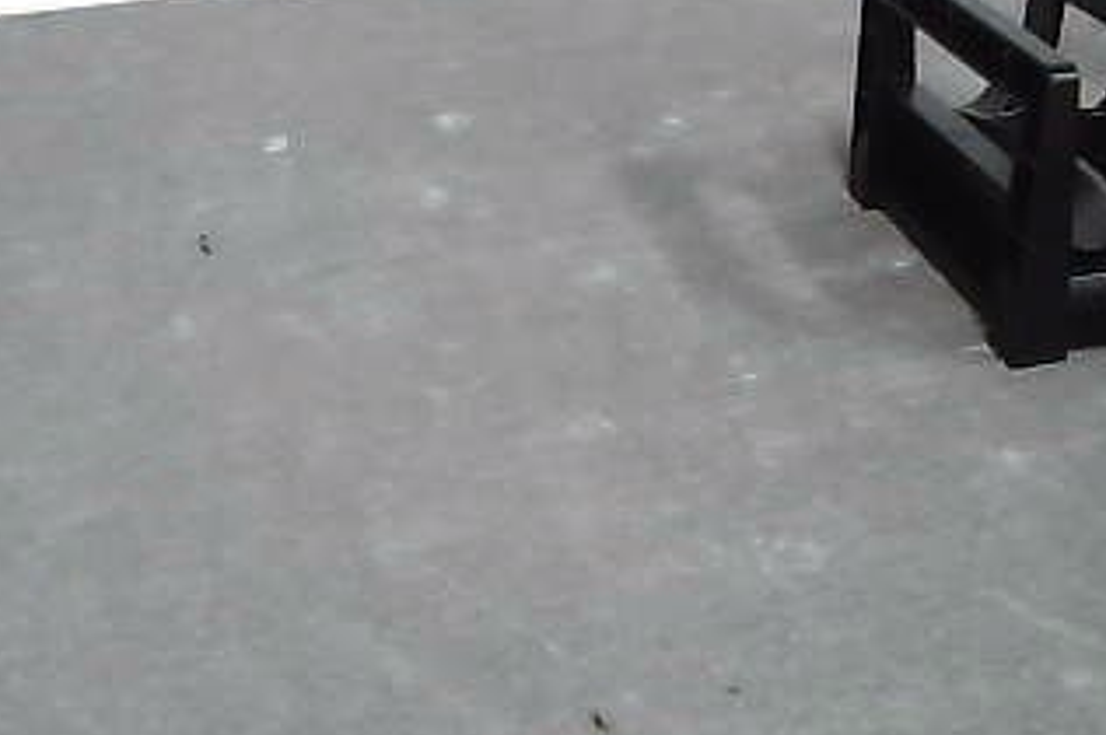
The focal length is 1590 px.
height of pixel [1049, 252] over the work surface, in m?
0.029 m.

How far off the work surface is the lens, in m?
0.211 m.

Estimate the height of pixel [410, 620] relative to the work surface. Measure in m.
0.000 m.

